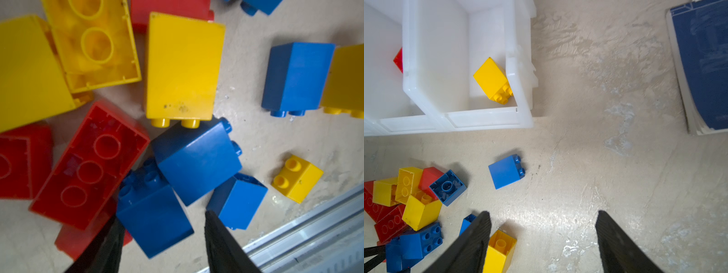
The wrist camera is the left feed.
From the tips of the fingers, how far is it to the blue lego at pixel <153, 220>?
1.1 centimeters
